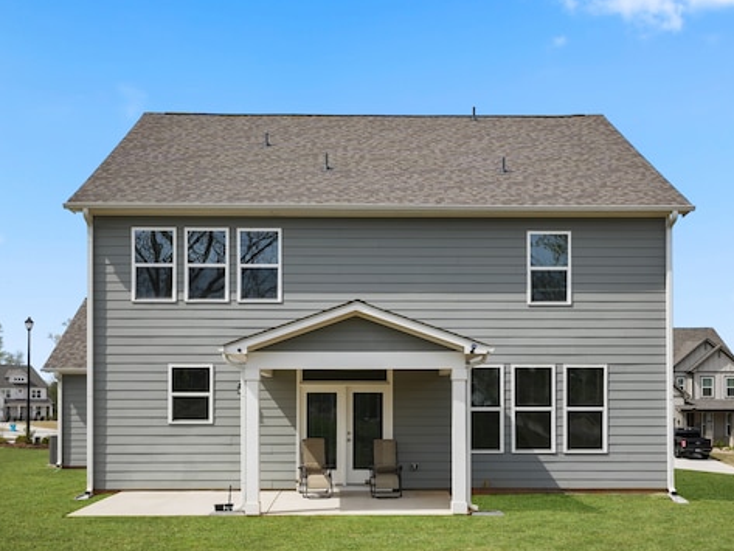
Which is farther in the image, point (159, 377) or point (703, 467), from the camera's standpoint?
point (703, 467)

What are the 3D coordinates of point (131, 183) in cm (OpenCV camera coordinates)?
(-455, -176, 1586)

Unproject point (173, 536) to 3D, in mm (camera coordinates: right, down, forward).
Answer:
(-2610, 3507, 10944)

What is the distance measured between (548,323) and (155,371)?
751cm

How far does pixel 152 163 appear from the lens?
661 inches

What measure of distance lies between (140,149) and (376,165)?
5.00m

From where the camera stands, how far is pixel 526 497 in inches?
574

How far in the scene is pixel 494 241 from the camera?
15.8m

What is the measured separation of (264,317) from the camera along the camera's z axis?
15505mm

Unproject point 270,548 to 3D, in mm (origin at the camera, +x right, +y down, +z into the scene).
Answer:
(-1204, 3416, 10163)

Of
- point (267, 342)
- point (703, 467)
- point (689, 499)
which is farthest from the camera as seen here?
point (703, 467)

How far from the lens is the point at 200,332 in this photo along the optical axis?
50.9 ft

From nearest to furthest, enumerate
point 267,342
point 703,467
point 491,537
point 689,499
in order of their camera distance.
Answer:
point 491,537 < point 267,342 < point 689,499 < point 703,467

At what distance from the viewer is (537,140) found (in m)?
18.1

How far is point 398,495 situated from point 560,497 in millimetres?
2940

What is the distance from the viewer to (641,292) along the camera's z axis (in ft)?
51.4

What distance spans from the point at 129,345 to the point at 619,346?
931cm

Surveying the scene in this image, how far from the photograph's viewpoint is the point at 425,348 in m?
13.1

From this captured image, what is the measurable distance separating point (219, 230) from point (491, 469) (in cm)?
686

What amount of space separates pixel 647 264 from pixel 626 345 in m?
1.60

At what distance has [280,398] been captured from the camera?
15580 millimetres

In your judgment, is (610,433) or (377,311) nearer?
(377,311)

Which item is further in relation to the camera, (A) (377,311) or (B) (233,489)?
(B) (233,489)
